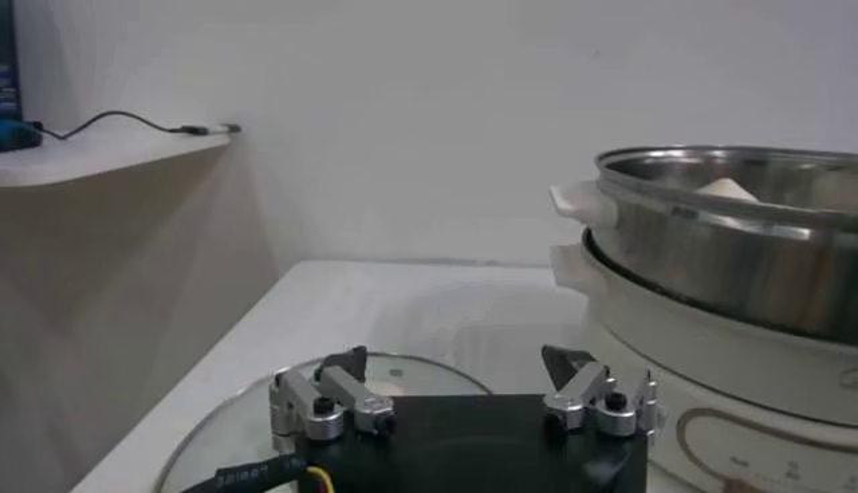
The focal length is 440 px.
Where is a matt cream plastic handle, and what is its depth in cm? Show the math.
Location: (582, 204)
Edge pixels: (554, 204), (616, 204)
Size in pixels = 616 − 554 = 62 px
True size ≈ 4.6 cm
Distance from the camera = focal length × true size / size in pixels = 440 × 4.6 / 62 = 32.6 cm
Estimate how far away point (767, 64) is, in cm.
59.1
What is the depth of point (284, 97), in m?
0.668
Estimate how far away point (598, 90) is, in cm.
62.3
